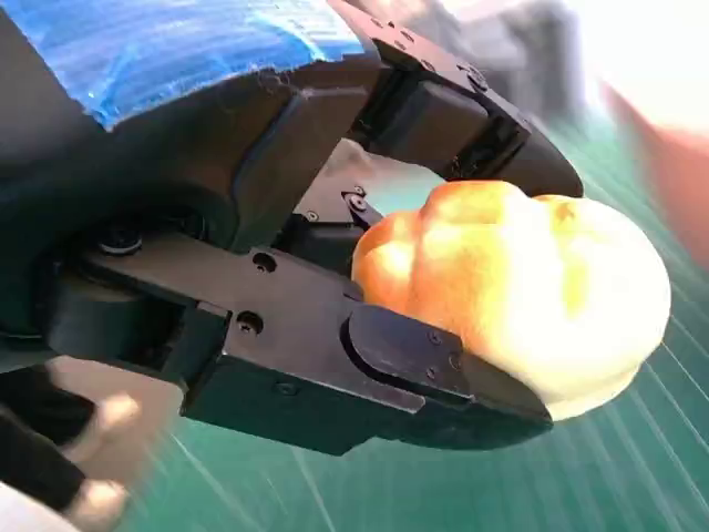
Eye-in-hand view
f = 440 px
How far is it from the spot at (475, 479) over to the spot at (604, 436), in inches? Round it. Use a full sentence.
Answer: Measured point to point, the spot at (475, 479) and the spot at (604, 436) are 2 inches apart.
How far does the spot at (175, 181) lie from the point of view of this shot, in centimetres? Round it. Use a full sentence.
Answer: In this image, the depth of the spot at (175, 181) is roughly 6 centimetres.
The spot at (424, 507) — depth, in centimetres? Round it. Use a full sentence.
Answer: The estimated depth of the spot at (424, 507) from the camera is 16 centimetres.
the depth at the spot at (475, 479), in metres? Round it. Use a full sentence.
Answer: Along the camera's viewing axis, the spot at (475, 479) is 0.16 metres out.
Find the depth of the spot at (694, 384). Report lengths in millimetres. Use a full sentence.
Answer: The camera is separated from the spot at (694, 384) by 164 millimetres.
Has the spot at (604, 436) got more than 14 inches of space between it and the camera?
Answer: No.
